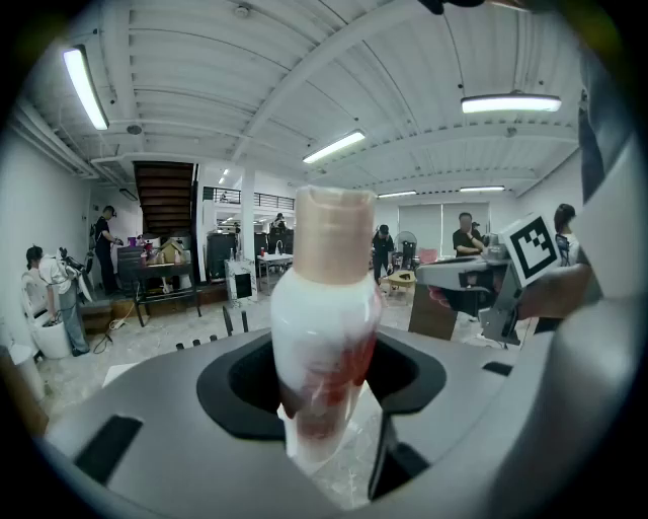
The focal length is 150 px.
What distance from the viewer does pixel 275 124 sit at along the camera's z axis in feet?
5.824

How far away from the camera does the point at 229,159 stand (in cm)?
232.7

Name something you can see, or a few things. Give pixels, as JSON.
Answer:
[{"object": "bottle", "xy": [324, 323]}]

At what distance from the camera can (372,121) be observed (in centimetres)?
171.3

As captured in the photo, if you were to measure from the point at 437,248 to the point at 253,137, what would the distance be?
659.0 centimetres

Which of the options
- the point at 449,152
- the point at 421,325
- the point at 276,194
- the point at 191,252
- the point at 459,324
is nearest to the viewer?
the point at 421,325

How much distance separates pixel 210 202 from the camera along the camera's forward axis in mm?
3203

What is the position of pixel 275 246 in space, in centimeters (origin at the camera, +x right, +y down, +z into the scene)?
(-117.7, -23.3, 366.7)

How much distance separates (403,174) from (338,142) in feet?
8.768

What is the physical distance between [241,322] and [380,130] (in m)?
3.594

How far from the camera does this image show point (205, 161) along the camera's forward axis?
2.116m

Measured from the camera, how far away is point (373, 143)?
228.4 cm

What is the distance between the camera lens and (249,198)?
278.9 centimetres

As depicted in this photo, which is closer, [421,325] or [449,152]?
[421,325]

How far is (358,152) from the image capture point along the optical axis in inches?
102.95

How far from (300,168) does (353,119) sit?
2.006 m

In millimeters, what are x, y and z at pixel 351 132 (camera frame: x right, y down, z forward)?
(368, -1621, 1659)

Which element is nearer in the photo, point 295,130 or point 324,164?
point 295,130
